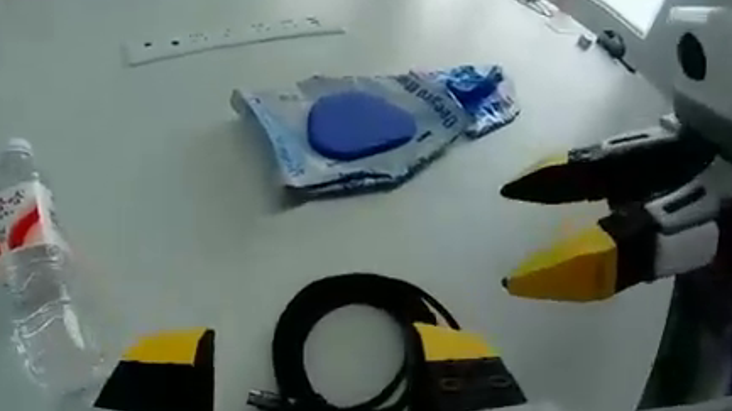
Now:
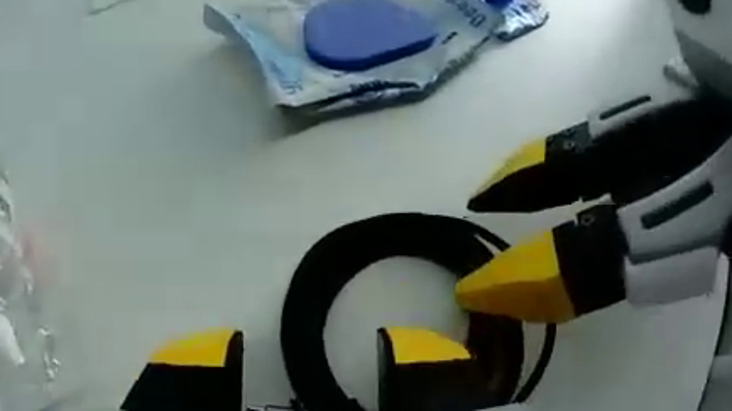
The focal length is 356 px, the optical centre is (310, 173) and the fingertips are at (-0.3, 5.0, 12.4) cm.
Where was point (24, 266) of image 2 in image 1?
[75, 275]
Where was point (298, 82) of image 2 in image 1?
[300, 166]
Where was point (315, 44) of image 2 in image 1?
[316, 135]
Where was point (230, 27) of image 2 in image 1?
[251, 112]
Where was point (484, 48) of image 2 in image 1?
[454, 144]
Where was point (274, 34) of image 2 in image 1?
[285, 121]
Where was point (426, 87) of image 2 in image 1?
[398, 178]
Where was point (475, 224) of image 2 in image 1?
[422, 289]
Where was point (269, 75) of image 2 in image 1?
[280, 159]
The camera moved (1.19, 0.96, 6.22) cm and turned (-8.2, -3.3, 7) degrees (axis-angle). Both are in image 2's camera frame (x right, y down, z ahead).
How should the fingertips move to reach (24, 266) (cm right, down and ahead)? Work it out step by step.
In image 1: (75, 275)
Lens distortion: too large to triangulate
Estimated depth ≈ 13.4 cm
Right of the camera ≈ -14.7 cm
Down from the camera ≈ 4.8 cm
Offset = (right, down, depth) - fingertips = (-14.7, 4.8, 13.4) - (-0.3, 5.0, 12.4) = (-14.4, -0.2, 1.0) cm
Between the fingers? no
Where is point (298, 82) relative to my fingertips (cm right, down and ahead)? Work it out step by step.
In image 1: (300, 166)
Lens distortion: too large to triangulate
Estimated depth ≈ 19.6 cm
Right of the camera ≈ -0.7 cm
Down from the camera ≈ -5.2 cm
Offset = (right, down, depth) - fingertips = (-0.7, -5.2, 19.6) - (-0.3, 5.0, 12.4) = (-0.4, -10.2, 7.2) cm
Between the fingers? no
